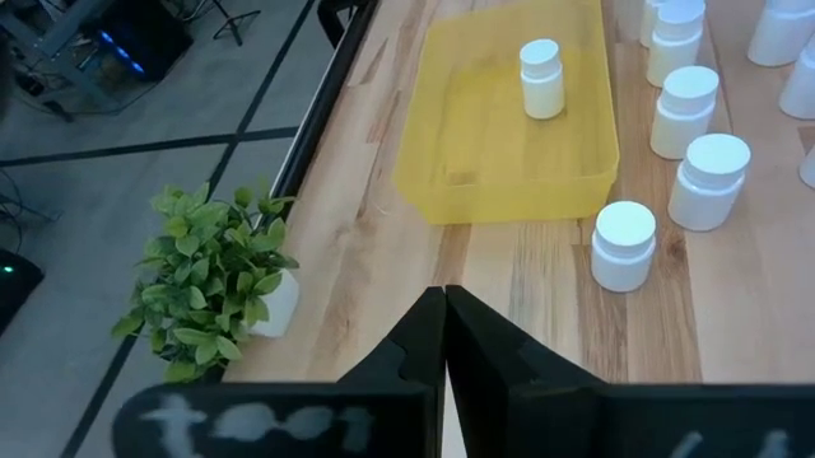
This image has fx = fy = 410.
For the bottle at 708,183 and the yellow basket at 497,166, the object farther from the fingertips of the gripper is the yellow basket.
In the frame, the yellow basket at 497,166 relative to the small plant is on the right.
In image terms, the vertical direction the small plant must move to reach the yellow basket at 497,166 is up.
